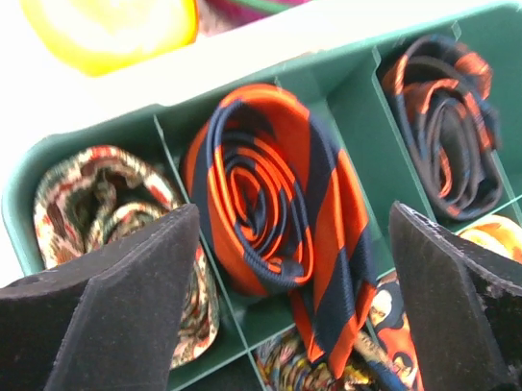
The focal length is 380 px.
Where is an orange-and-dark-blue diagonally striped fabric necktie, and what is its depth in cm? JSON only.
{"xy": [272, 183], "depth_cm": 18.3}
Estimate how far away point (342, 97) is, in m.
0.251
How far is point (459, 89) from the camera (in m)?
0.212
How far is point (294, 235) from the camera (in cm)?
17.7
